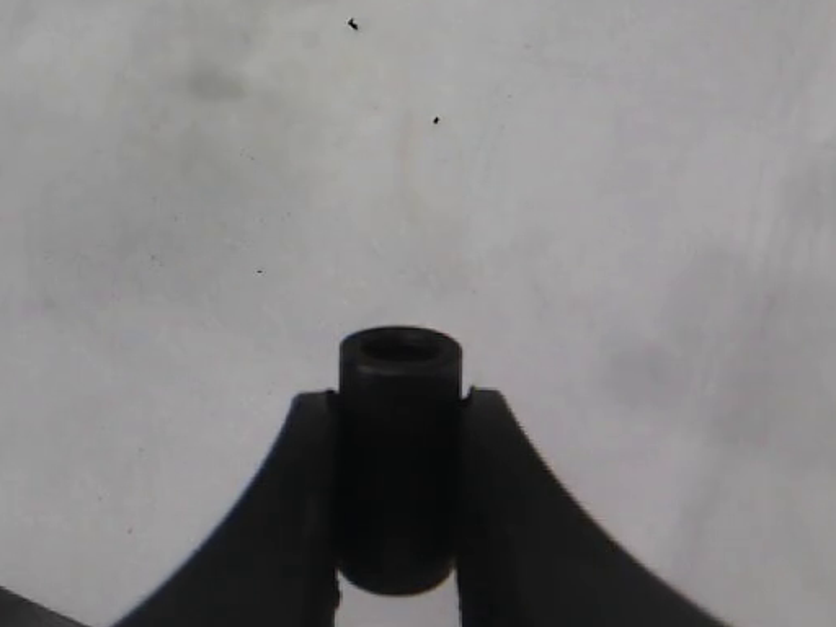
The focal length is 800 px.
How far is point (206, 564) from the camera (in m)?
0.077
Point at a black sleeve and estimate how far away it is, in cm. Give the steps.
Pixel: (399, 474)
Endpoints: (399, 327), (399, 595)
Size in the image = 595 - 327 = 268 px
Real size ~ 3.6 cm
Depth = focal length * real size / size in the image = 800 * 3.6 / 268 = 10.7 cm
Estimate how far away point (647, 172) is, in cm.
36.5
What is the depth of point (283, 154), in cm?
38.8
